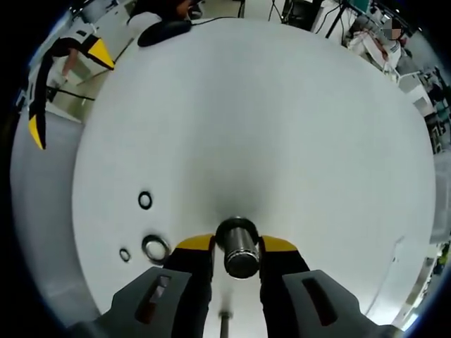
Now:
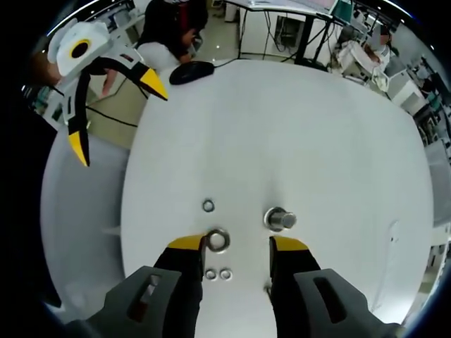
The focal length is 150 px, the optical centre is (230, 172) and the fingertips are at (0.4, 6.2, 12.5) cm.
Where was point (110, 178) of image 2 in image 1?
[67, 159]
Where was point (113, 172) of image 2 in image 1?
[69, 151]
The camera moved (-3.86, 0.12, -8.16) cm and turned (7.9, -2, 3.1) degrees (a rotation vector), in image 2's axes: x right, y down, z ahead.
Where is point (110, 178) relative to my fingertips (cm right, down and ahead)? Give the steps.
Match in image 1: (67, 159)
Lens distortion: too large to triangulate
Estimated depth: about 22.5 cm
Right of the camera: about -23.4 cm
Down from the camera: about 1.2 cm
Offset = (right, down, depth) - fingertips = (-23.4, 1.2, 22.5) - (0.4, 6.2, 12.5) = (-23.8, -5.0, 10.0) cm
Between the fingers? no
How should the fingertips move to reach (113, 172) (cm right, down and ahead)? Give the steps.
Match in image 1: (69, 151)
Lens distortion: too large to triangulate
Estimated depth: about 22.9 cm
Right of the camera: about -22.9 cm
Down from the camera: about -0.1 cm
Offset = (right, down, depth) - fingertips = (-22.9, -0.1, 22.9) - (0.4, 6.2, 12.5) = (-23.3, -6.3, 10.4) cm
Between the fingers? no
